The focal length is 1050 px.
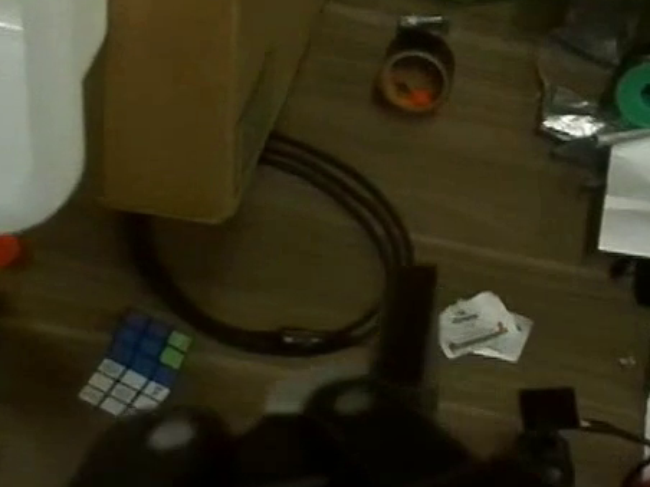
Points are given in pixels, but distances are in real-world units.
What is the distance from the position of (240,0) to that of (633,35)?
0.336 meters

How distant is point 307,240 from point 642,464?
0.357m

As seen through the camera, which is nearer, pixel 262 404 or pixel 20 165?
pixel 20 165

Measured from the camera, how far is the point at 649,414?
2.811 ft

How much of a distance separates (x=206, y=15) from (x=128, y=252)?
0.472 m

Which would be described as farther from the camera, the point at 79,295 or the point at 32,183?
the point at 79,295

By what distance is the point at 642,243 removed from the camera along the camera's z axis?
28.39 inches

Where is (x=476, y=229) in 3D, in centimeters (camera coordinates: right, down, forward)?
(11.2, -1.0, 77.6)

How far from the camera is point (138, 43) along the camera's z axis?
0.414 metres

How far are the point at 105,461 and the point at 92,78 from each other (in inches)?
13.10

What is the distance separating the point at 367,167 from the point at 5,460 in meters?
0.495

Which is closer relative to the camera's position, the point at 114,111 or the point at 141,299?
the point at 114,111

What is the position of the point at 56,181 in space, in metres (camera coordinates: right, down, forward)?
(-0.081, -0.020, 0.344)

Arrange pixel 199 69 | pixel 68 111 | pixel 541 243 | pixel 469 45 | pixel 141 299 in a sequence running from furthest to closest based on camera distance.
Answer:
pixel 141 299 > pixel 541 243 > pixel 469 45 > pixel 199 69 > pixel 68 111

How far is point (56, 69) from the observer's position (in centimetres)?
32.0

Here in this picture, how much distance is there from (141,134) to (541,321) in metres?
0.462

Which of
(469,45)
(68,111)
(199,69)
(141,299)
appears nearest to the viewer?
(68,111)

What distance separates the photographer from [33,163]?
341 millimetres

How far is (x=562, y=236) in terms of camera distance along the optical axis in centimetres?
76.4

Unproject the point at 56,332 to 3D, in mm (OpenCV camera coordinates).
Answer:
(-216, 72, 925)

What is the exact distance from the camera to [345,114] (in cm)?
73.4

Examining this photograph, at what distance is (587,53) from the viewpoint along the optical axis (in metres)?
0.664

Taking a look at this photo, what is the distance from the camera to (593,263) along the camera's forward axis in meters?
0.774
